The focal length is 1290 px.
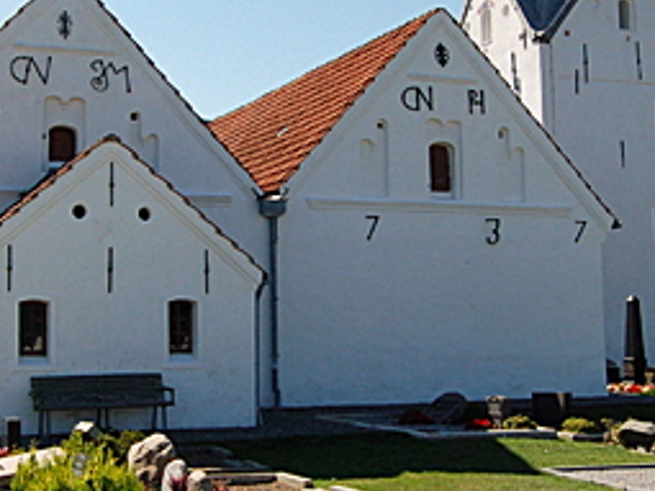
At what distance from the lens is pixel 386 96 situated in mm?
28582

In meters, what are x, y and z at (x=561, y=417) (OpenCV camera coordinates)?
(4.15, 3.05, 23.14)

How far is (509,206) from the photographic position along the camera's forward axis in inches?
1166

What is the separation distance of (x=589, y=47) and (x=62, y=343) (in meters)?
21.4

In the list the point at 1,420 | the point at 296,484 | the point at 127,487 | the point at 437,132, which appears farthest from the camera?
the point at 437,132

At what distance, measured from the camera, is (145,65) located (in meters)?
25.8

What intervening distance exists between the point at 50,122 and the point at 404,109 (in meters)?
8.01

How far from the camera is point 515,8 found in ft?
126

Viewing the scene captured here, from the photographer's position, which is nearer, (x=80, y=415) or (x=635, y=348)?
(x=80, y=415)

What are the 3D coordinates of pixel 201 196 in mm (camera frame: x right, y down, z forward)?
(-2610, -1015, 26647)

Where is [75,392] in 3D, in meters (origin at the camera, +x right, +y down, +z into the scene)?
(-4.08, 2.37, 20.88)

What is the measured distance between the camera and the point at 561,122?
3706 centimetres

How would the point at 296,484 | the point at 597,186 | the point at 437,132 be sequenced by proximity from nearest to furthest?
the point at 296,484, the point at 437,132, the point at 597,186

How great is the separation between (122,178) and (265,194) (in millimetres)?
6357

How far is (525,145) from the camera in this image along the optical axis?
29.9 meters

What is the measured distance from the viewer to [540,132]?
2991cm

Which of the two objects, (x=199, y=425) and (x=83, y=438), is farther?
(x=199, y=425)

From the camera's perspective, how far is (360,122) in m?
28.4

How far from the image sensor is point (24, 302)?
70.1ft

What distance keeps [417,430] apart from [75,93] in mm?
9585

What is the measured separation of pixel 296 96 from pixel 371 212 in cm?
594

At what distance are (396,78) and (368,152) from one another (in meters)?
1.77

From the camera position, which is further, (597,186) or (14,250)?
(597,186)
